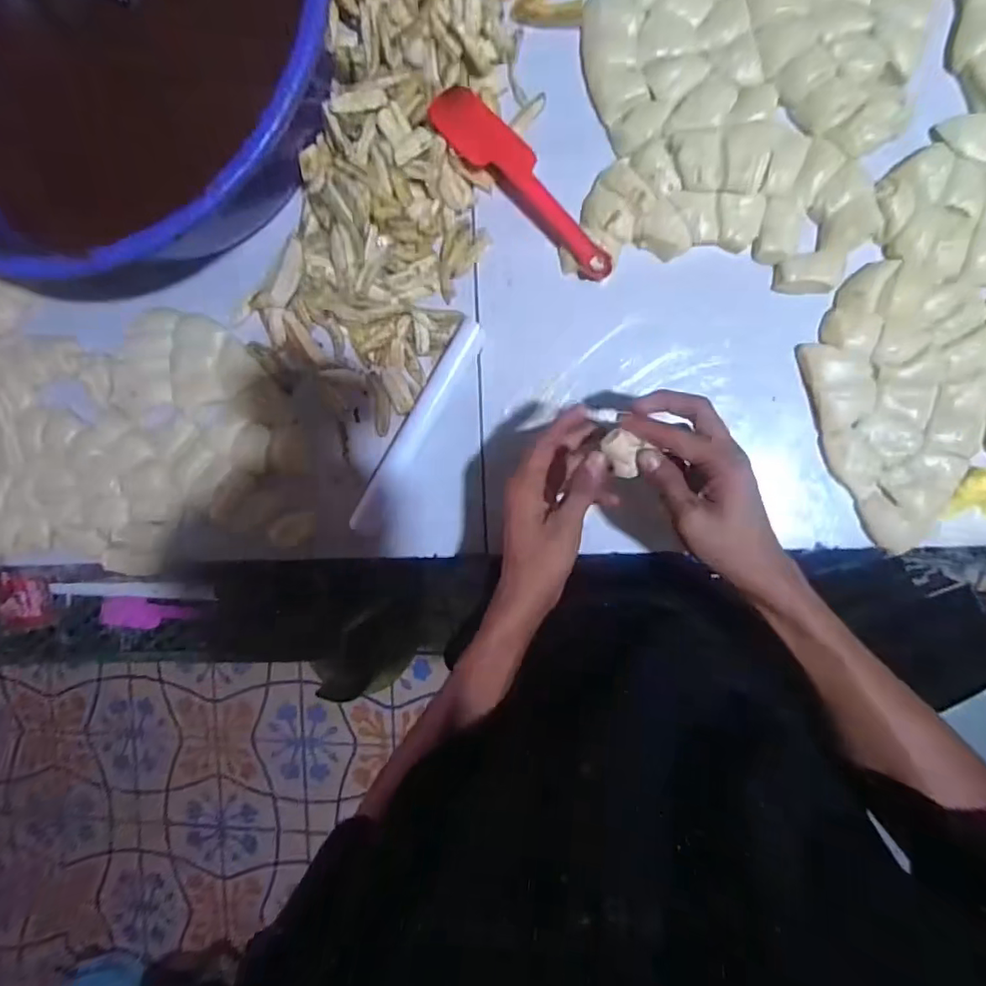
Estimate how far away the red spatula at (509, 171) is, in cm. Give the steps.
Endpoints: (437, 96), (612, 271)
Physical span ≈ 20.8 cm
Span in the image = √((612 − 437)² + (271 − 96)²) = 247 px
Focal length ≈ 580 px
Distance = focal length × physical span / span in the image = 580 × 20.8 / 247 = 48.8 cm
